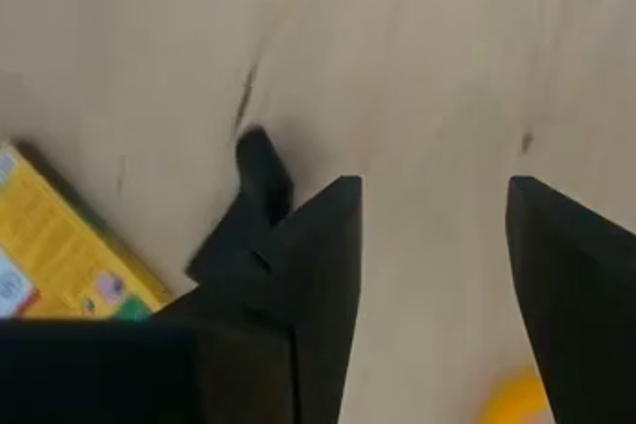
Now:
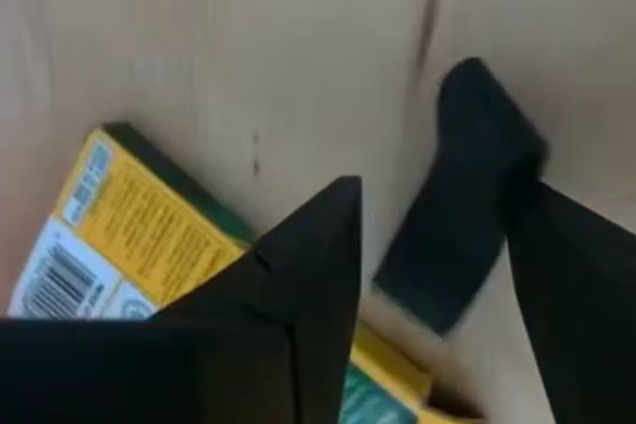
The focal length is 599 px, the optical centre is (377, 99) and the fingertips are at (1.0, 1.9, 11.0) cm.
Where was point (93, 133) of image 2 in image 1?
[2, 144]
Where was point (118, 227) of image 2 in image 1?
[8, 216]
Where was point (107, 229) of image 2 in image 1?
out of view
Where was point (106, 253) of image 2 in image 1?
out of view
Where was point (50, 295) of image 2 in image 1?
out of view
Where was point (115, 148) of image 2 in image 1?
[18, 157]
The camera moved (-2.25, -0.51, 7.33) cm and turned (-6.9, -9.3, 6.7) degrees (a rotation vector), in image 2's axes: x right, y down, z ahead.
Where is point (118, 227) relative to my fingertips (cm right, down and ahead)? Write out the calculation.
Match in image 1: (8, 216)
Lens distortion: small
Without the rotation = (8, 216) rotated by (6.9, 9.3, -6.7) degrees = (146, 169)
Parallax in y = 169 − 227 = -58 px
Pixels from centre = 169 − 99 = 70 px
Depth = (focal length × move down − pixels from centre × move ahead) ÷ parallax = (599 × (-0.51) − 70 × 7.33) ÷ (-58) = (-305.49 − 513.1) ÷ (-58) = -818.59 ÷ (-58) = 14.1 cm
Right of the camera = (x − centre x) × depth ÷ focal length = (118 − 377) × 14.1 ÷ 599 = -6.1 cm
Down from the camera = (y − centre y) × depth ÷ focal length = (227 − 99) × 14.1 ÷ 599 = 3.0 cm
Offset = (right, down, depth) − fingertips = (-6.1, 3.0, 14.1) − (1.0, 1.9, 11.0) = (-7.1, 1.1, 3.1) cm
Between the fingers? no
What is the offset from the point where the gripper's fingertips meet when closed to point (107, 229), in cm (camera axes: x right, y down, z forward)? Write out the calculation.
Match in image 1: out of view, so can't triangulate
Estimated depth ≈ 14.2 cm
Right of the camera = (x − centre x) × depth ÷ focal length = (107 − 377) × 14.2 ÷ 599 = -6.4 cm
Down from the camera = (y − centre y) × depth ÷ focal length = (229 − 99) × 14.2 ÷ 599 = 3.1 cm
Offset = (right, down, depth) − fingertips = (-6.4, 3.1, 14.2) − (1.0, 1.9, 11.0) = (-7.4, 1.2, 3.2) cm
Between the fingers? no
